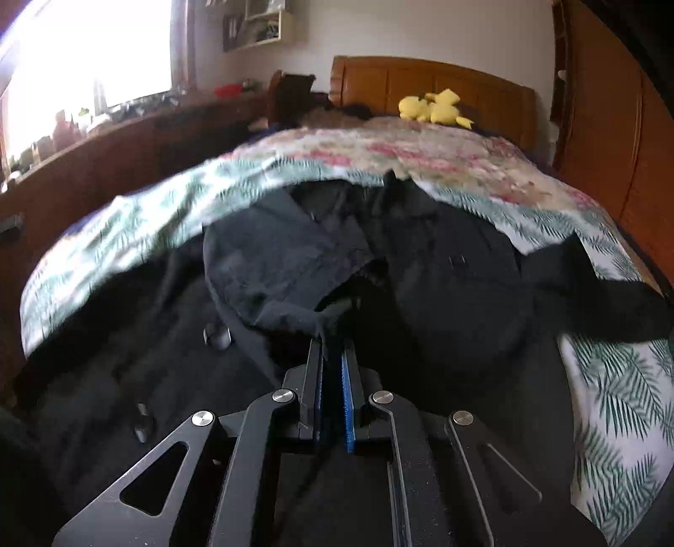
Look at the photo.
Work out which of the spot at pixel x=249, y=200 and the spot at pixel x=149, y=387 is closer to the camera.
The spot at pixel x=149, y=387
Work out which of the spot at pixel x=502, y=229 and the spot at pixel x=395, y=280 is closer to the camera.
The spot at pixel x=395, y=280
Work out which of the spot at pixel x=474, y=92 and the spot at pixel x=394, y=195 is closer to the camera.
The spot at pixel x=394, y=195
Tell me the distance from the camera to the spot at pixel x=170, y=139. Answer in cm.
99.0 cm
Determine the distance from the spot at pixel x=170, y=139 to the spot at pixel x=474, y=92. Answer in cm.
182.9 cm
